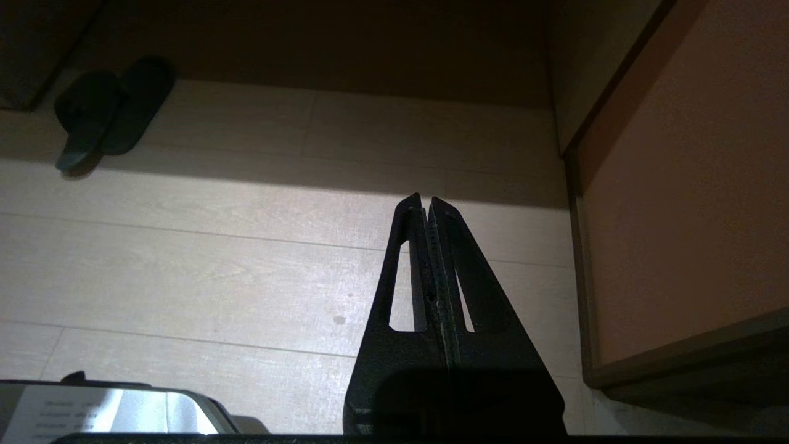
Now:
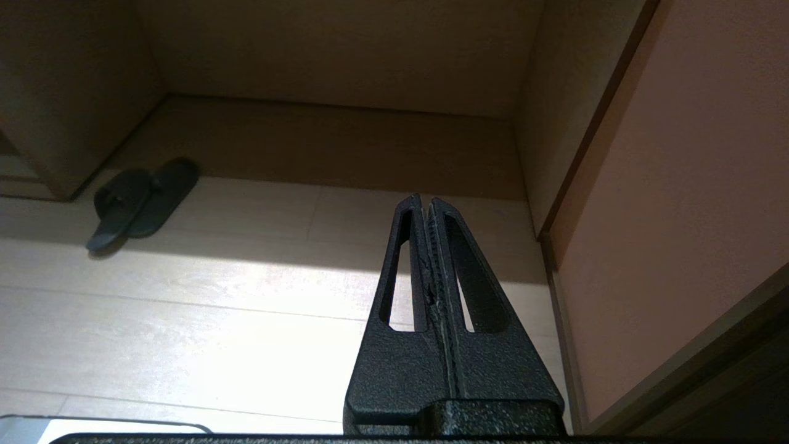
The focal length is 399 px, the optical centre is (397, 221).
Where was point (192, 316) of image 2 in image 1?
[182, 244]
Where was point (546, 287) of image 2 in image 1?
[566, 212]
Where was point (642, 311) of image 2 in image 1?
[685, 264]
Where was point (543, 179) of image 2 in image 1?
[576, 85]
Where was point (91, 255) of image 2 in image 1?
[64, 175]
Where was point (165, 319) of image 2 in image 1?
[153, 247]
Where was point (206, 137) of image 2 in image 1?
[178, 28]
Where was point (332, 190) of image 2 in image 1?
[328, 96]
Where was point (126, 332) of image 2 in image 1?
[114, 262]
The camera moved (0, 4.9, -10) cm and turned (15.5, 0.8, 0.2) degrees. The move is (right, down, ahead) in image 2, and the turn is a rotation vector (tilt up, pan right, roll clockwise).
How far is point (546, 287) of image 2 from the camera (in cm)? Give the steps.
In image 1: (566, 212)
Lens distortion: small
Corrected for the turn = (566, 212) rotated by (-15.5, -0.8, -0.2) degrees = (565, 321)
Parallax in y = 321 - 287 = 34 px
Pixels from centre = 321 - 221 = 100 px
Depth = (focal length * move down - pixels from centre * move ahead) / parallax = (399 * 4.9 - 100 * (-10)) / 34 = (1955.1 - (-1000)) / 34 = 2955.1 / 34 = 86.9 cm
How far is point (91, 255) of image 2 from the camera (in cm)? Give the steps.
In image 1: (64, 175)
Lens distortion: small
Corrected for the turn = (64, 175) rotated by (-15.5, -0.8, -0.2) degrees = (52, 285)
Parallax in x = 52 - 91 = -39 px
Pixels from centre = 52 - 397 = -345 px
Depth = (focal length * move right - pixels from centre * move ahead) / parallax = (399 * 0 - (-345) * (-10)) / (-39) = (0 - 3450) / (-39) = -3450 / (-39) = 88.5 cm
